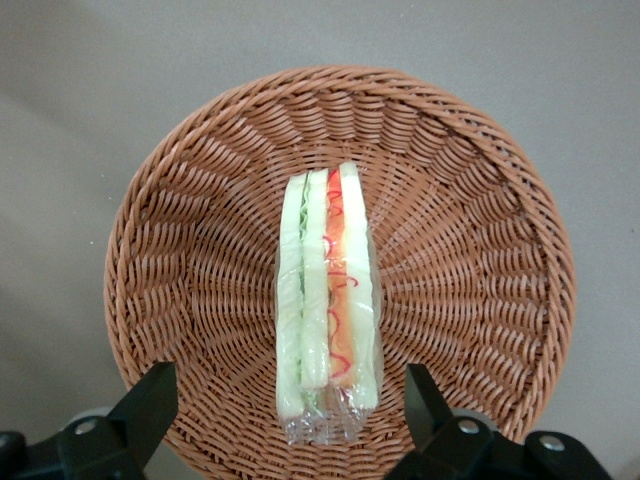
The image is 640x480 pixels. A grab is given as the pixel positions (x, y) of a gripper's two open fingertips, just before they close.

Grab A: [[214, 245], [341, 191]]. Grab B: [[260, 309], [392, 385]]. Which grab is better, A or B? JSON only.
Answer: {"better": "B", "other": "slips"}

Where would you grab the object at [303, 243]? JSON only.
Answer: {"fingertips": [[243, 340], [420, 335]]}

